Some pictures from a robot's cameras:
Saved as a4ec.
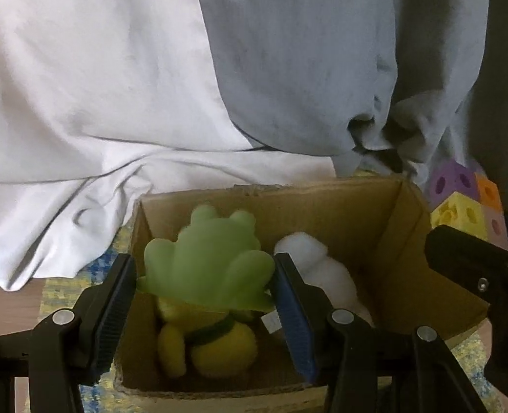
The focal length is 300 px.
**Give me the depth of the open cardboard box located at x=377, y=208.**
258 millimetres from the camera.

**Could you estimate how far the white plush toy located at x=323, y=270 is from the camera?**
Looks like 257 millimetres.

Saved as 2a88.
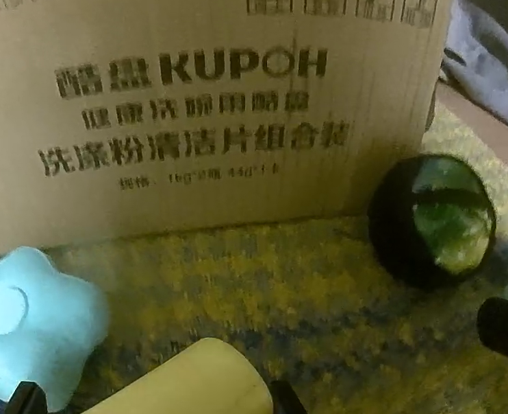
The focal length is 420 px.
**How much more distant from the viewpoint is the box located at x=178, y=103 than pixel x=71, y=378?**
Something like 26 millimetres.

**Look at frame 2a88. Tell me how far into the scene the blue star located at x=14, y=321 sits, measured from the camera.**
That's 136 millimetres.

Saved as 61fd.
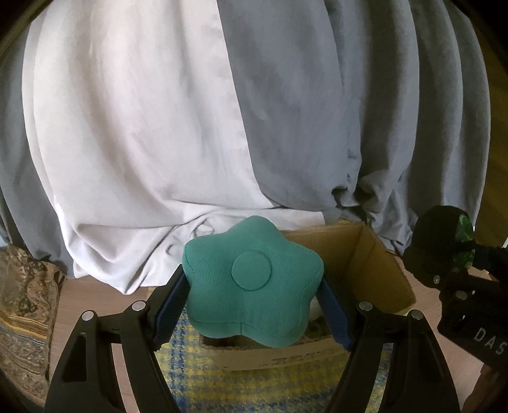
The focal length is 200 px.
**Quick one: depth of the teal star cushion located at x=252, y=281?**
I'd say 93 millimetres.

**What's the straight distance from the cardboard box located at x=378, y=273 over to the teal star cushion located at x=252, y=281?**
222 millimetres or so.

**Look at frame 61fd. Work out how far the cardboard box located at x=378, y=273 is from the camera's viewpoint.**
It's roughly 223 millimetres from the lens.

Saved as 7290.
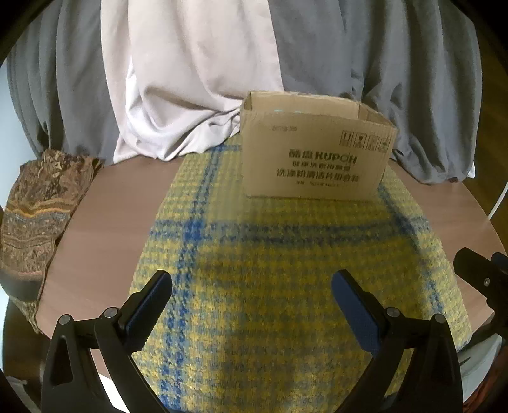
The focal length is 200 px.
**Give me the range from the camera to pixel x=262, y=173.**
Estimated at 289 millimetres.

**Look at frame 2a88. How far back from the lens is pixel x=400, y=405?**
It's 148 millimetres away.

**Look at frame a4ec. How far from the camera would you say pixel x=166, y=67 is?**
Estimated at 290 millimetres.

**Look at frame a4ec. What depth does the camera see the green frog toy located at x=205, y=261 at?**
Somewhere near 100 millimetres.

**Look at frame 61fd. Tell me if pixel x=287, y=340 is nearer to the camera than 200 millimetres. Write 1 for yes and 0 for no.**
1

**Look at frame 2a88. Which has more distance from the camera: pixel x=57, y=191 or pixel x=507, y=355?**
I'd go with pixel x=57, y=191.

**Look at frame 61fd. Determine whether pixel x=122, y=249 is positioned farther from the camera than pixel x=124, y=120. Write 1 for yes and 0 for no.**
1

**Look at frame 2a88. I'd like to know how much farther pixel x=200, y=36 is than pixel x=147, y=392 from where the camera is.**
Something like 52 millimetres.

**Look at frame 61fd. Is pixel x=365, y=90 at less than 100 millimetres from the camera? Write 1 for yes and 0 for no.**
0

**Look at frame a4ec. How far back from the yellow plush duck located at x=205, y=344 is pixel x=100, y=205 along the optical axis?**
Pixel x=100, y=205 sits 129 millimetres further back.

